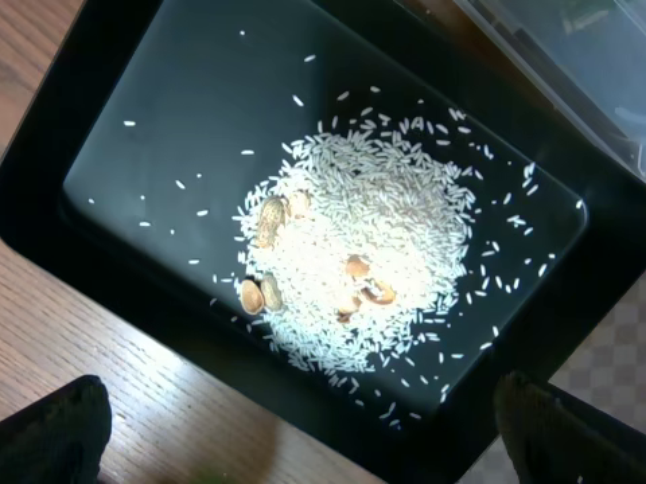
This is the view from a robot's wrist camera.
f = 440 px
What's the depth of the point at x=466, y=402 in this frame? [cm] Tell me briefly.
Around 25.2 centimetres.
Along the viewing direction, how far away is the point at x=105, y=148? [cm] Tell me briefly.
Roughly 22.7 centimetres.
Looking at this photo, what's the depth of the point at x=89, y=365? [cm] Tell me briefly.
Somewhere near 25.5 centimetres.
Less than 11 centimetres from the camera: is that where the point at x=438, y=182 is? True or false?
False
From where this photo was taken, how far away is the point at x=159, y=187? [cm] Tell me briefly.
Maybe 23.2 centimetres.
